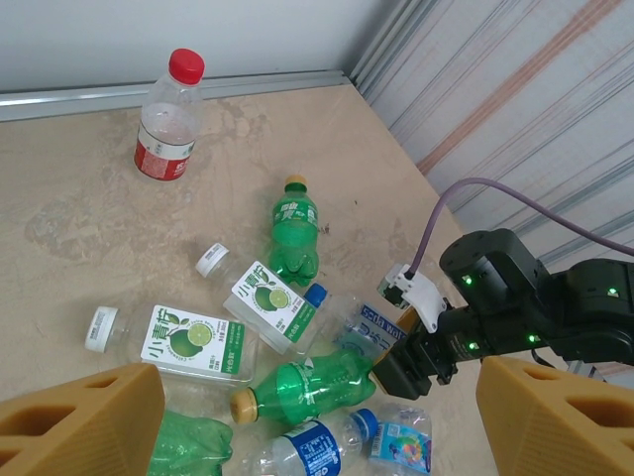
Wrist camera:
**Horizontally in the photo, is the path from the white cap at (97, 336) to the green bottle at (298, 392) to the right or to the left?**
Right

**gripper needs to back off from the green bottle — up or down in the frame?**
Up

